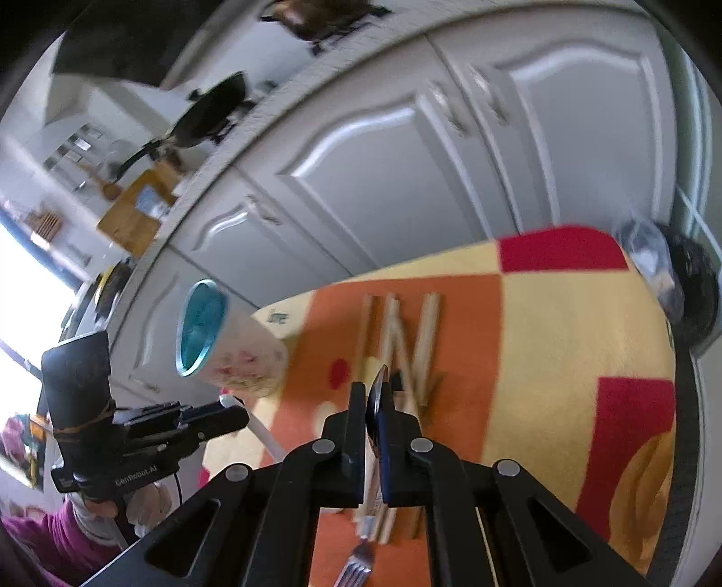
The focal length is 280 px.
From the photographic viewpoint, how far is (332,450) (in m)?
0.08

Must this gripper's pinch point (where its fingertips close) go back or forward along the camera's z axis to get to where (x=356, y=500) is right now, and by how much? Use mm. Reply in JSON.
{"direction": "back", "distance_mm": 67}

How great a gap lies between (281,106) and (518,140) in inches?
15.60

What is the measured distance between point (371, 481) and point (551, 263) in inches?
9.55

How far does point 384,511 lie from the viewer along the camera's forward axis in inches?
7.53

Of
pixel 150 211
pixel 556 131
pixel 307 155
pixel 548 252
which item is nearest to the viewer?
pixel 548 252

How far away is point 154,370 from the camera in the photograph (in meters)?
0.65

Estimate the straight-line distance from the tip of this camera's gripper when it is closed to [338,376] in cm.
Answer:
17.7

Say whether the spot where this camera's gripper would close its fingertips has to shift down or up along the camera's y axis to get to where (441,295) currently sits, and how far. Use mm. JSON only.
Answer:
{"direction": "up", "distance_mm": 61}

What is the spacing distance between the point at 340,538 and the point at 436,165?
55.4 cm

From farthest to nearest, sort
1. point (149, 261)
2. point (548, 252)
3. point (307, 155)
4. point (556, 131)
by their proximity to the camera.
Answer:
point (149, 261) → point (307, 155) → point (556, 131) → point (548, 252)

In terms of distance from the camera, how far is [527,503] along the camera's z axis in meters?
0.05

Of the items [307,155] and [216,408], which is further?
[307,155]

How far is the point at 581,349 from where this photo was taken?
0.17 metres

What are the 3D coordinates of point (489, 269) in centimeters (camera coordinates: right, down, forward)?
(12.4, -5.0, 25.1)

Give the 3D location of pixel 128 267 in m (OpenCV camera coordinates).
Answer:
(-0.984, -0.220, 0.842)

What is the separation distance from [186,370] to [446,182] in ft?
1.72

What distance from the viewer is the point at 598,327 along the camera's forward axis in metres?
0.16

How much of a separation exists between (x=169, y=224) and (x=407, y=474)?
84.3cm

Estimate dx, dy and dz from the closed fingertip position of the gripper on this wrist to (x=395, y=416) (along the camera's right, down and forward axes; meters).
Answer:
(0.010, -0.004, -0.037)

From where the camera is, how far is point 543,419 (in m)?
0.16

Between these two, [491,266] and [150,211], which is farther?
[150,211]

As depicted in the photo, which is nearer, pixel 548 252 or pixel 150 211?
pixel 548 252

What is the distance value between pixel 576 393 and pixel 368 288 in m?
0.26

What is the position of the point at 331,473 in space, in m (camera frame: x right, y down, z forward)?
(-0.009, 0.043, 0.070)

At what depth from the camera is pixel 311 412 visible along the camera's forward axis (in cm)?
29.9

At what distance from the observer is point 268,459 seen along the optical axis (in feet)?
0.98
